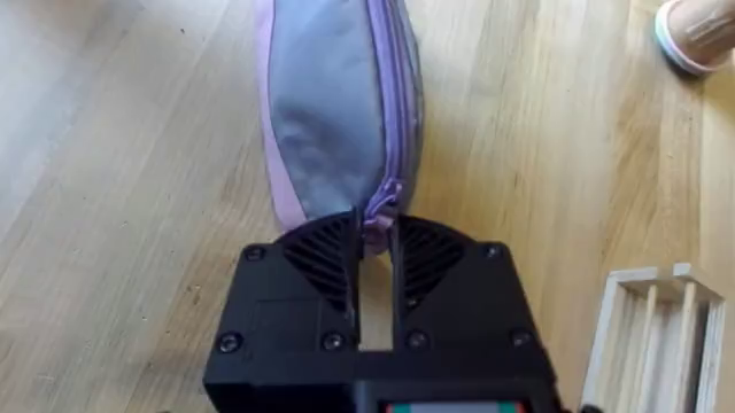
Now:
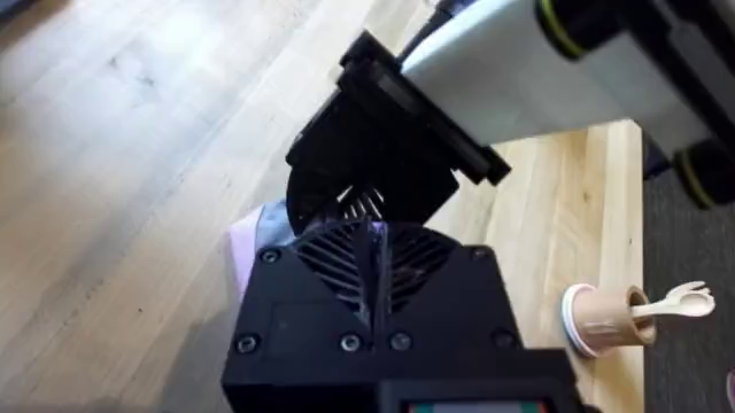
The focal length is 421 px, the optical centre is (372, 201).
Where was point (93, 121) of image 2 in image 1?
out of view
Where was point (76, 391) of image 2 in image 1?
[144, 96]
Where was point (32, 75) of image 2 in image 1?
out of view
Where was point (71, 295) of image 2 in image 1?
[119, 19]
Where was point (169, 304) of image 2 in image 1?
[210, 26]
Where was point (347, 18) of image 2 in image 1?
out of view
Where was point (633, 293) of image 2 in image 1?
out of view
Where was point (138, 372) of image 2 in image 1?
[195, 82]
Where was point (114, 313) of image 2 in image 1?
[161, 34]
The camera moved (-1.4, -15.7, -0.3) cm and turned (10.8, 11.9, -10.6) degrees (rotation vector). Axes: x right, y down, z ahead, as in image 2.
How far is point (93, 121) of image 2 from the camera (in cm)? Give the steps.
In image 1: out of view, so can't triangulate
Depth by eye ≈ 29.5 cm
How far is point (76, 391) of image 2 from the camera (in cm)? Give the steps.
In image 1: (144, 96)
Lens distortion: small
Without the rotation = (144, 96) rotated by (-10.8, -11.9, 10.6) degrees = (48, 116)
Parallax in y = 116 − 391 = -275 px
Pixels from centre = 116 − 201 = -85 px
Depth = (focal length × move down − pixels from centre × move ahead) ÷ parallax = (421 × (-15.7) − (-85) × (-0.3)) ÷ (-275) = (-6609.7 − 25.5) ÷ (-275) = -6635.2 ÷ (-275) = 24.1 cm
